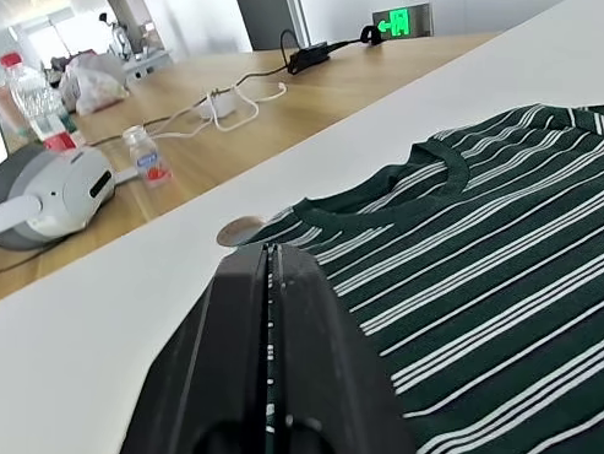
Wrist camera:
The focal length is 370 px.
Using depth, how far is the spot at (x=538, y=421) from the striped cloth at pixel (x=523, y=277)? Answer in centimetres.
8.8 cm
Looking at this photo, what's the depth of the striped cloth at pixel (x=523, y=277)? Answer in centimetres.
22.7 cm
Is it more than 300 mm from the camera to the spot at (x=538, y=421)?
No
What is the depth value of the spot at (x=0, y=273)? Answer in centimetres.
44.5 cm
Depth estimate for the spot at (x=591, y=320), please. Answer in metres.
0.195 m
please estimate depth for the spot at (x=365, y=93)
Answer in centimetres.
60.6 cm
